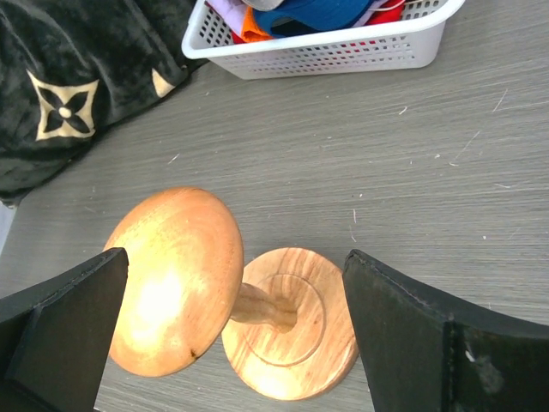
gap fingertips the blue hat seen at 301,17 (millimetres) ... 373
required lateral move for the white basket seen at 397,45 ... right
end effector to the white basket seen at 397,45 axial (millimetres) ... 291
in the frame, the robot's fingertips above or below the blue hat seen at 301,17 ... below
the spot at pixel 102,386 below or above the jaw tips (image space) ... below
